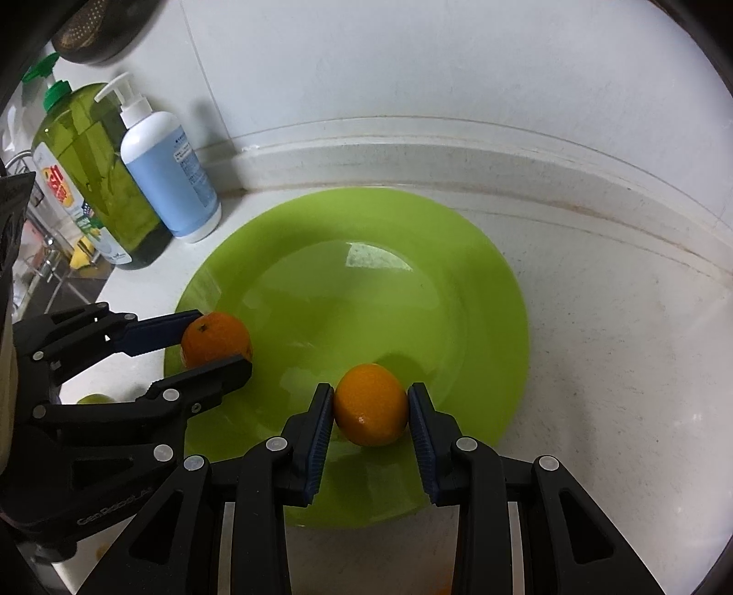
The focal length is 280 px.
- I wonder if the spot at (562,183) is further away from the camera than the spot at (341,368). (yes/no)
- Yes
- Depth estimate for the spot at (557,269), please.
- It's 17.1 centimeters away.
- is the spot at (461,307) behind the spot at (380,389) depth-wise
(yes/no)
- Yes
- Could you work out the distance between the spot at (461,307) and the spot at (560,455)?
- Roughly 10.2 centimeters in a straight line.
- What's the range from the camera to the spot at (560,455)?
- The camera is 11.2 centimeters from the spot at (560,455).
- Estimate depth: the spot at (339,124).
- The depth is 20.3 centimeters.
